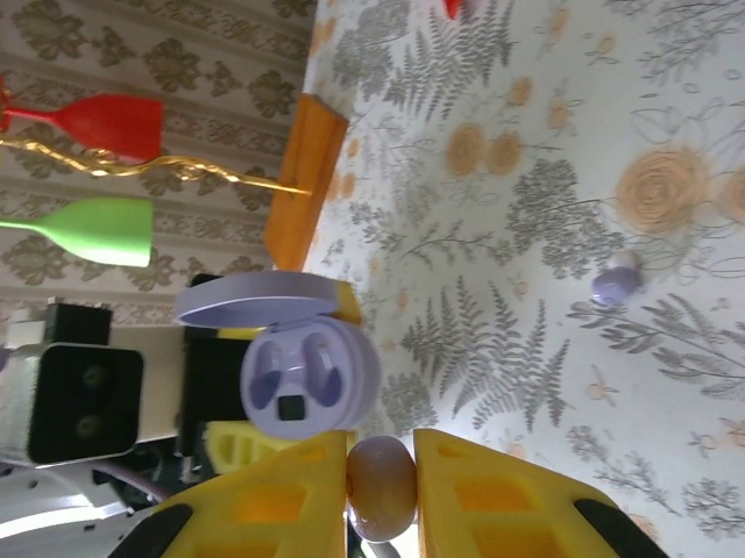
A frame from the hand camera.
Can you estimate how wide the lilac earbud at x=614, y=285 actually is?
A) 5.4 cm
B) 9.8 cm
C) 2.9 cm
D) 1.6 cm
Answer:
D)
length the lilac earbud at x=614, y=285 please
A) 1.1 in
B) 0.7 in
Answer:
A)
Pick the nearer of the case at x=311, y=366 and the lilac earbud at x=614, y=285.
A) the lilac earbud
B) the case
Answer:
B)
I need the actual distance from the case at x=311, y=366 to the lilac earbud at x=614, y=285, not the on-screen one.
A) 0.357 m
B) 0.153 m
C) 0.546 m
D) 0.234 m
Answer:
B)
